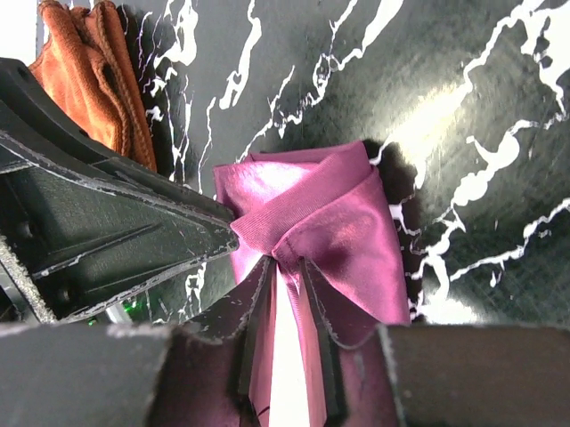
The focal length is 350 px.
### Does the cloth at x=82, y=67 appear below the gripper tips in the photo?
No

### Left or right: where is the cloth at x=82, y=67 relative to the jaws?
Left

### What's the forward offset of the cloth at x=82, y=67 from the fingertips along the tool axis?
~14.5 centimetres

